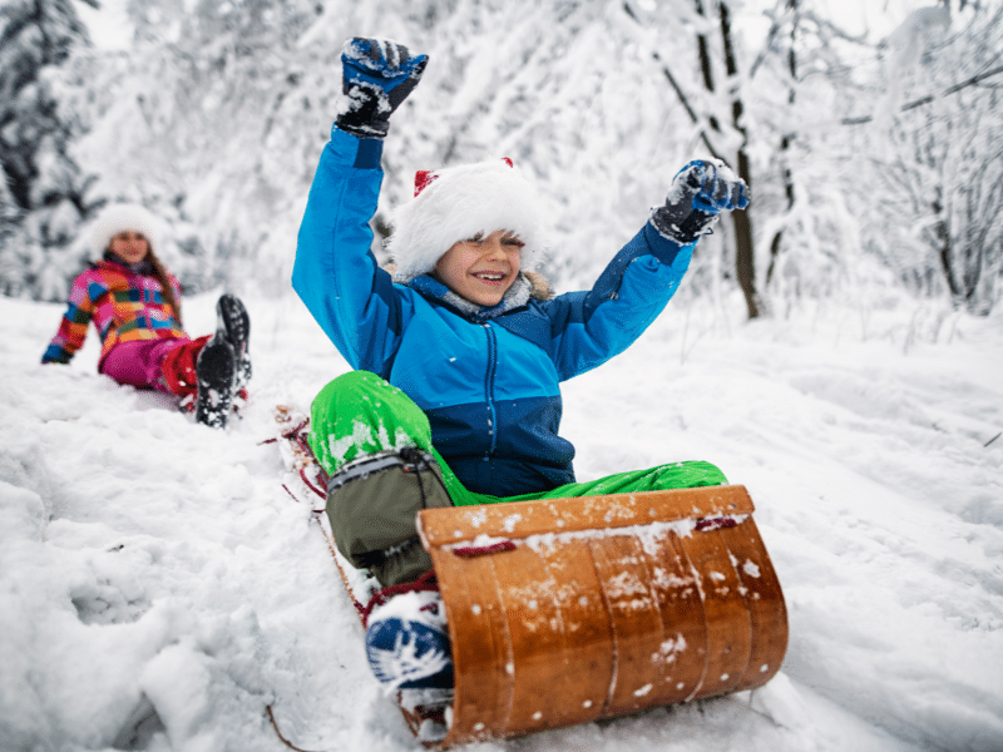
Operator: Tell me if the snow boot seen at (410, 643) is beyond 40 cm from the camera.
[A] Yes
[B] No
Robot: A
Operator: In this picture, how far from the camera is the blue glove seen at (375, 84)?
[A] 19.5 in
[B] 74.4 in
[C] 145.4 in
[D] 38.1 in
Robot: D
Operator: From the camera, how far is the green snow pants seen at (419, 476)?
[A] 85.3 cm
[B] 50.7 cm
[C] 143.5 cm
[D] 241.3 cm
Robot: A
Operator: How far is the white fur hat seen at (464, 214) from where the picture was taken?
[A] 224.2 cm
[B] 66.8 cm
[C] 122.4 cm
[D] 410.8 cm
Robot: C
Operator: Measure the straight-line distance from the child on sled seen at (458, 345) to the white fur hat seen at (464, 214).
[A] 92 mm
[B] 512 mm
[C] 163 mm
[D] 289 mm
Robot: D
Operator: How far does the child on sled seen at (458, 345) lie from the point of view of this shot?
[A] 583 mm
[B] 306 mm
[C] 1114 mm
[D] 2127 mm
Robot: C
